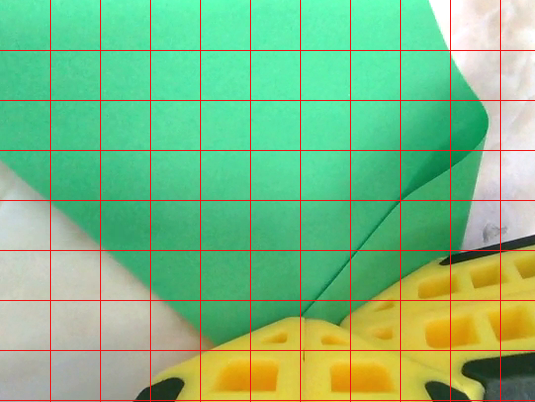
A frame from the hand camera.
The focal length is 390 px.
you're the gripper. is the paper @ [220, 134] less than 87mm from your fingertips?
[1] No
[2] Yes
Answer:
[2] Yes
